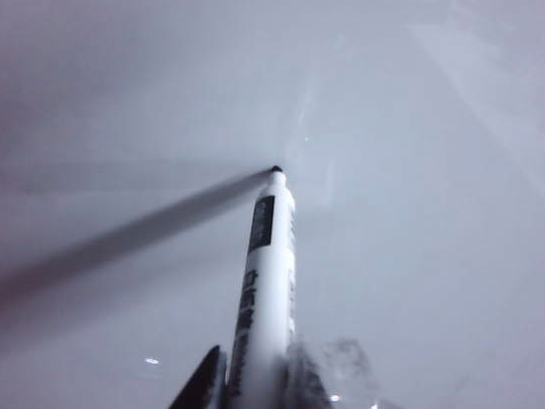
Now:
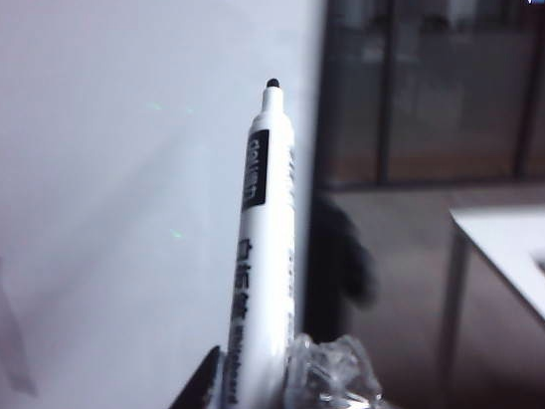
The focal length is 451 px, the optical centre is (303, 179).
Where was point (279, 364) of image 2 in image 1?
moved
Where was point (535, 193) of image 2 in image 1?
out of view
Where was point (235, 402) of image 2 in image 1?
on the gripper
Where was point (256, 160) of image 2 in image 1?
moved
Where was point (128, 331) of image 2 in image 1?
[403, 317]
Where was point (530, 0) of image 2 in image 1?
out of view
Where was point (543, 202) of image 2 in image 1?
out of view
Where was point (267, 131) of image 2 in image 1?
moved
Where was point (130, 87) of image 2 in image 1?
out of view
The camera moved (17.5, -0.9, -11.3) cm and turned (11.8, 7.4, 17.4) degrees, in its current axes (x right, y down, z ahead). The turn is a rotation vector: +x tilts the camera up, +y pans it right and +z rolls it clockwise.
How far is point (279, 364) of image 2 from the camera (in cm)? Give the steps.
In image 1: it moved, so can't triangulate
Depth ~ 8.9 cm
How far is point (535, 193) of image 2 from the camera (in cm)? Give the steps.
In image 1: out of view, so can't triangulate
Depth ~ 296.7 cm
